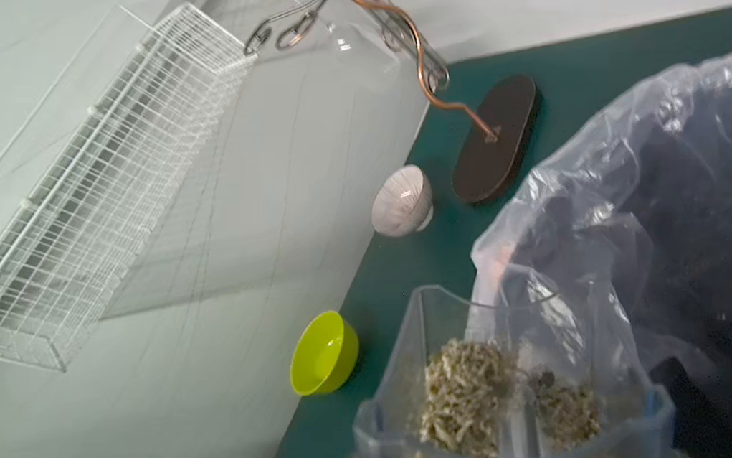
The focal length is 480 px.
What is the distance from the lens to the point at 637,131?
214 millimetres

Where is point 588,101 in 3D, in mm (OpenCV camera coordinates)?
(315, -170, 628)

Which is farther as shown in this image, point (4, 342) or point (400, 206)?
point (400, 206)

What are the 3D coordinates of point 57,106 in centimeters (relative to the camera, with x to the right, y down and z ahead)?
(-33.3, -13.3, 67.8)

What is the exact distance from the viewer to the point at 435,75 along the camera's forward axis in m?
0.942

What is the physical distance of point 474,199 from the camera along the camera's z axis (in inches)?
27.39

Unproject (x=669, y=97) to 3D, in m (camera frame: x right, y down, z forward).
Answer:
(0.145, -0.060, 0.202)

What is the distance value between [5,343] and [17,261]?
80 mm

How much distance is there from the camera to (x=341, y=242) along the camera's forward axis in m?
0.884

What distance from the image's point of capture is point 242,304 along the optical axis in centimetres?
80.9

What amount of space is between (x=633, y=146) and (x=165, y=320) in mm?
683

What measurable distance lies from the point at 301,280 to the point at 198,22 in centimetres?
37.5

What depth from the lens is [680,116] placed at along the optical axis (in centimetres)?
20.3

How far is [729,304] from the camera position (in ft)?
0.879

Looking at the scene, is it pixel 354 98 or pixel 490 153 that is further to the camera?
pixel 354 98

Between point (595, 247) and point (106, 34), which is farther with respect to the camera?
point (106, 34)

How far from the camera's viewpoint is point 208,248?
2.563ft

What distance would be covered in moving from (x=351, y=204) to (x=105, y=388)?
39.8cm

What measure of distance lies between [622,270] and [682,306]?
7.3 cm

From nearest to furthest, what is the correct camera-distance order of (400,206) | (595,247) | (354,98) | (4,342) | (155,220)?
(595,247) < (4,342) < (155,220) < (400,206) < (354,98)

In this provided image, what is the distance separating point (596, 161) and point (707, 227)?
9.3cm

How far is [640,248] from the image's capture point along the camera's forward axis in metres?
0.248

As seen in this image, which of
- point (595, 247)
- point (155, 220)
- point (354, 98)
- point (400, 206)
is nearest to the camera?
point (595, 247)
